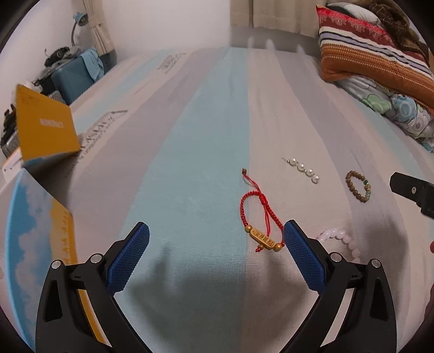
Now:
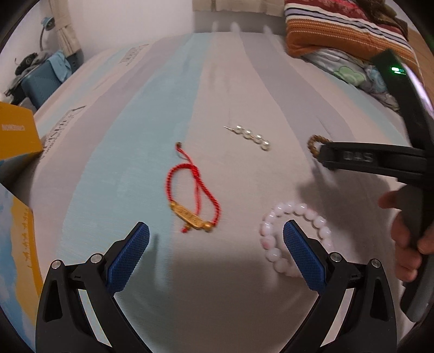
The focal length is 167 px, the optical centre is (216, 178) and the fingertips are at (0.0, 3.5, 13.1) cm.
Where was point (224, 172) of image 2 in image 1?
[285, 201]
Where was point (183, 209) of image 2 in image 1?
[258, 232]
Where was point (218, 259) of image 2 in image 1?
[283, 273]
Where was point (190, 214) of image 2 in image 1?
[264, 236]
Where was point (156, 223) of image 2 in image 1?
[231, 242]
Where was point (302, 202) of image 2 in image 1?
[342, 229]
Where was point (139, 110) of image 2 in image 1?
[194, 128]
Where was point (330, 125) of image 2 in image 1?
[361, 159]
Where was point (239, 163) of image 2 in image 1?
[296, 193]
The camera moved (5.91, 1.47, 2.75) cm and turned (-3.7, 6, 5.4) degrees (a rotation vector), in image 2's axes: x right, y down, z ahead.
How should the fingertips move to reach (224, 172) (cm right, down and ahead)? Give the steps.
Match in image 1: (285, 201)
Lens distortion: too large to triangulate
Depth by eye ≈ 17.5 cm
Right of the camera = (x - centre x) × depth / focal length = (224 - 216) × 17.5 / 167 = 0.8 cm
Down from the camera = (y - centre y) × depth / focal length = (172 - 178) × 17.5 / 167 = -0.6 cm
From the fingertips = (right, down, depth) - fingertips = (0.8, -0.6, 17.5) - (0.0, 3.5, 13.1) = (0.8, -4.1, 4.4) cm
Is that point where the fingertips would close? no
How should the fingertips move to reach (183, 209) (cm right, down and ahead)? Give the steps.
Match in image 1: (258, 232)
Lens distortion: small
Corrected for the turn = (258, 232) rotated by (3.7, -6, -5.4) degrees = (243, 216)
Parallax in x = 243 - 183 = 60 px
Pixels from centre = 243 - 216 = 27 px
Depth = (focal length × move right - pixels from centre × move ahead) / parallax = (167 × 5.91 - 27 × 2.75) / 60 = (986.97 - 74.25) / 60 = 912.72 / 60 = 15.2 cm
Right of the camera = (x - centre x) × depth / focal length = (183 - 216) × 15.2 / 167 = -3.0 cm
Down from the camera = (y - centre y) × depth / focal length = (209 - 178) × 15.2 / 167 = 2.8 cm
From the fingertips = (right, down, depth) - fingertips = (-3.0, 2.8, 15.2) - (0.0, 3.5, 13.1) = (-3.0, -0.7, 2.1) cm
Is that point where the fingertips would close? no
